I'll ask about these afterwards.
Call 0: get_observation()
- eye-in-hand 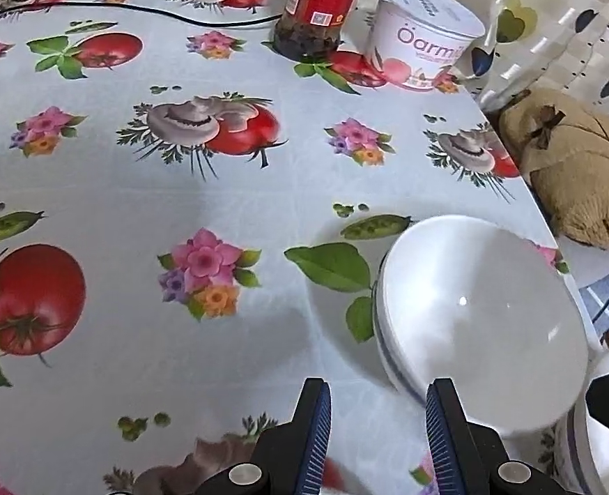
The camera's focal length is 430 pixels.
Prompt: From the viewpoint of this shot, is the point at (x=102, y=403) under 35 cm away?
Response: Yes.

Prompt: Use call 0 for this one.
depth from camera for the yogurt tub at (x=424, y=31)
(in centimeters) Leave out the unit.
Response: 34.7

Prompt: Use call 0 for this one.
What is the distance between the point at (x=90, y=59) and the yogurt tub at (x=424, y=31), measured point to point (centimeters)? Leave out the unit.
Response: 30.2

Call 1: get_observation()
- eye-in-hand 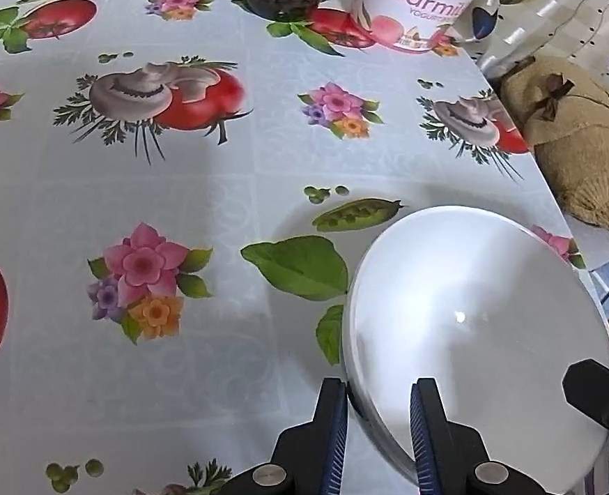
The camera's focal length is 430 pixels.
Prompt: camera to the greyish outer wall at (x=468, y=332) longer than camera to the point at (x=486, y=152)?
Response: No.

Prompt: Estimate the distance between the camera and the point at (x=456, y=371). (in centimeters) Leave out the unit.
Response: 15.8

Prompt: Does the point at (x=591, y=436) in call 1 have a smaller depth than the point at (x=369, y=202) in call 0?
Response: Yes.

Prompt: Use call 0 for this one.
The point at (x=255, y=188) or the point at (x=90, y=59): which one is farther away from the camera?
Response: point at (x=90, y=59)

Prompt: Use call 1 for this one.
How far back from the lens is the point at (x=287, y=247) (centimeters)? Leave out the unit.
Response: 21.2

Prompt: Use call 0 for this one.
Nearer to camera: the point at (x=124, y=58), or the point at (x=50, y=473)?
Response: point at (x=50, y=473)

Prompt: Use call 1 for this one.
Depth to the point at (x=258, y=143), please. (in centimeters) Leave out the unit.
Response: 24.4

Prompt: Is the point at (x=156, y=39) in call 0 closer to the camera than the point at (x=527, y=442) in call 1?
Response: No.

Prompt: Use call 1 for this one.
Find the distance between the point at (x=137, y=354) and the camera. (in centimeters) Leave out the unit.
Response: 16.8

